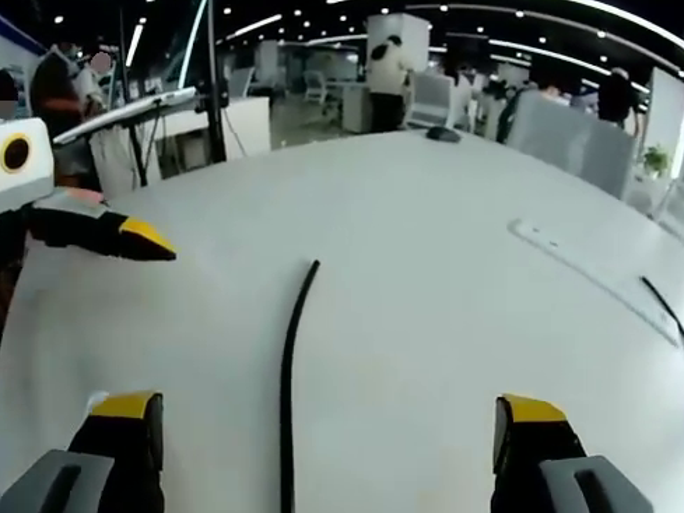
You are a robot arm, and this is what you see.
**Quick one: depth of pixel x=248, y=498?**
approximately 10.5 cm

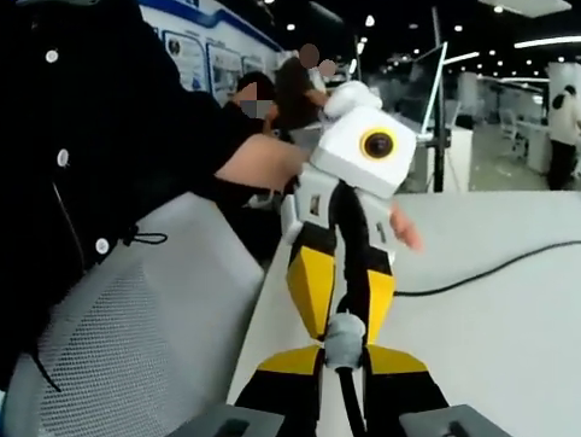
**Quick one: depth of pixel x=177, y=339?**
approximately 24.4 cm

